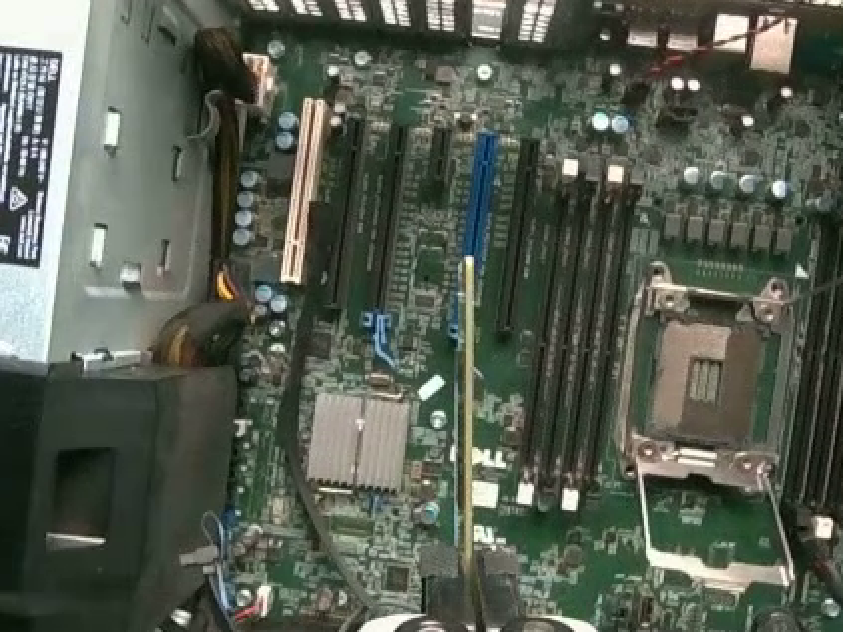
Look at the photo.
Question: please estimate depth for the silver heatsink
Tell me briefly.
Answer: The z-distance from the camera to the silver heatsink is 15 inches.

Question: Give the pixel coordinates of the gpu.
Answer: I can't see the gpu here.

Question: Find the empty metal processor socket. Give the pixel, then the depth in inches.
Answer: <710, 383>, 14 inches

